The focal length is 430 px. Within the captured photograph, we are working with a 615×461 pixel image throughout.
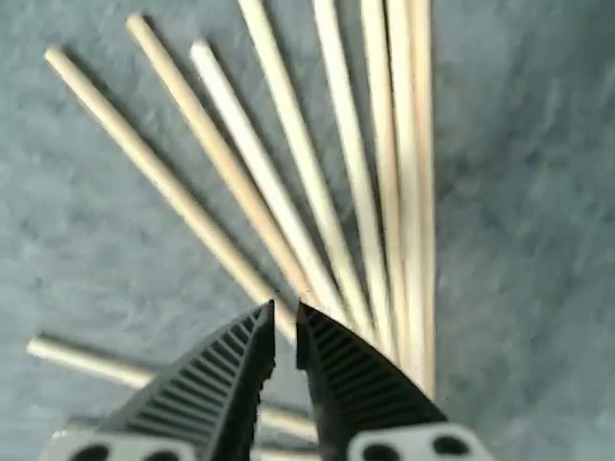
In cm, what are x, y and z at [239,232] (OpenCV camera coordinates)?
(-2.4, 0.1, 15.5)

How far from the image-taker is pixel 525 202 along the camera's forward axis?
149 mm

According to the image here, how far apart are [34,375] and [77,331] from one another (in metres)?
0.032

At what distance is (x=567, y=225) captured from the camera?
0.500 feet

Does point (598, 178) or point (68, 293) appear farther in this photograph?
point (68, 293)

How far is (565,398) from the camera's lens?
185 mm

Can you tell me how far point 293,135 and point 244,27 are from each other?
0.034 metres

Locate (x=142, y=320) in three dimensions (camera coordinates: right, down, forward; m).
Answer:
(-0.064, 0.035, 0.171)

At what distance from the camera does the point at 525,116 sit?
0.137m

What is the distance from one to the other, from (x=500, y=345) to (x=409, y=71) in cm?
11.3

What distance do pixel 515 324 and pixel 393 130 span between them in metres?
0.092

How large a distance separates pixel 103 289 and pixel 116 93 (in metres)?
0.074

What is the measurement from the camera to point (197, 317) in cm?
17.0

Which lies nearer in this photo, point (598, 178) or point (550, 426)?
point (598, 178)

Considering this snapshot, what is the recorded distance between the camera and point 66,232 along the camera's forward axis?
0.513ft

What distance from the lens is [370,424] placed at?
0.266ft

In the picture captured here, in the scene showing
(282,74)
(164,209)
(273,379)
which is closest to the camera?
(282,74)

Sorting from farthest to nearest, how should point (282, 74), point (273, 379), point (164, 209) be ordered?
point (273, 379), point (164, 209), point (282, 74)

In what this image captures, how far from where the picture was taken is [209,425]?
0.080 m

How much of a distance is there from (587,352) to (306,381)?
115 millimetres

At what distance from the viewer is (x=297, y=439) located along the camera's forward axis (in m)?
0.197

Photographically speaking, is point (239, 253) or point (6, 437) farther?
point (6, 437)

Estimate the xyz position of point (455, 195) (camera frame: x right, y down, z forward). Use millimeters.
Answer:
(51, -12, 148)
